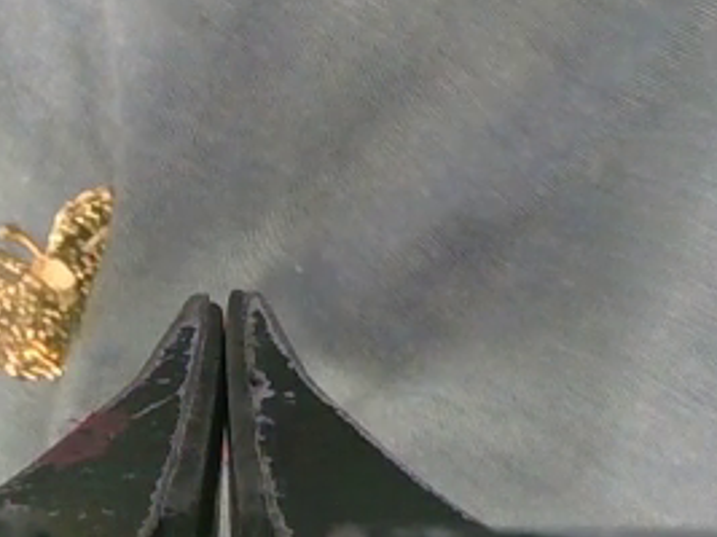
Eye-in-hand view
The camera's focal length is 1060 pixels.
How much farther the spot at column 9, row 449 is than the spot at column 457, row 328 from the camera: 2.9 centimeters.
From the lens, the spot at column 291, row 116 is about 16.0 centimeters away.
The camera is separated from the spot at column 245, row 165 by 16.4 centimeters.
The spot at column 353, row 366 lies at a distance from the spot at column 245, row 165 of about 3.5 centimeters.
